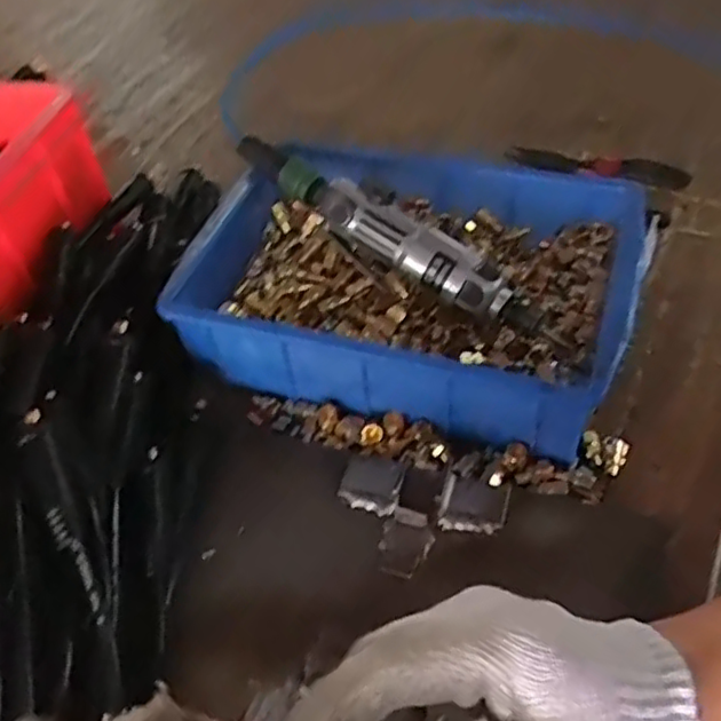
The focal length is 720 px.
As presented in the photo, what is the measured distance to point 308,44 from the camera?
819mm

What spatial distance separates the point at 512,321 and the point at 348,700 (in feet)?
0.962

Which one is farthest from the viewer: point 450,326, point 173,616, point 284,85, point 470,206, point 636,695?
point 284,85

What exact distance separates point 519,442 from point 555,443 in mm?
22

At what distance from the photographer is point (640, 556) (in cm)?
41.7

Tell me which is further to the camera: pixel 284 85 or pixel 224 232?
pixel 284 85

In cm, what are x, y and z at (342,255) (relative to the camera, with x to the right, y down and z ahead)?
(-1.3, -7.8, 53.4)

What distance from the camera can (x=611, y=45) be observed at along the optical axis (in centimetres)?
76.0

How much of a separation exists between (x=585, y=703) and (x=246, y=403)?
31.5 centimetres

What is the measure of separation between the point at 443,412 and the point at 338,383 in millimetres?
72

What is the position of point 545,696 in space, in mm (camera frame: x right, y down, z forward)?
(66, 120, 258)

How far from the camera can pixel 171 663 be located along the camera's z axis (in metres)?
0.391

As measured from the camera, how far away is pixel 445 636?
0.261 m

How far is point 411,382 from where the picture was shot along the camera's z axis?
0.444 metres

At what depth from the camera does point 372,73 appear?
832 mm

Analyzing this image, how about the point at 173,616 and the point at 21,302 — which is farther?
the point at 21,302

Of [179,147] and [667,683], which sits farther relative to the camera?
[179,147]

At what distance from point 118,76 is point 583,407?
2.274ft

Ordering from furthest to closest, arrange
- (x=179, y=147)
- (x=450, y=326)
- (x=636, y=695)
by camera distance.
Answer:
(x=179, y=147), (x=450, y=326), (x=636, y=695)

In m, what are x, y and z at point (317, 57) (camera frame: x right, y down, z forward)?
(-0.049, -0.348, 0.829)

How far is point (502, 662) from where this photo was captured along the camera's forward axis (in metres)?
0.260

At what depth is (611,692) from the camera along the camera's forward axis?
0.266 metres

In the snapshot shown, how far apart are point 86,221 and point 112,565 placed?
30.1 centimetres
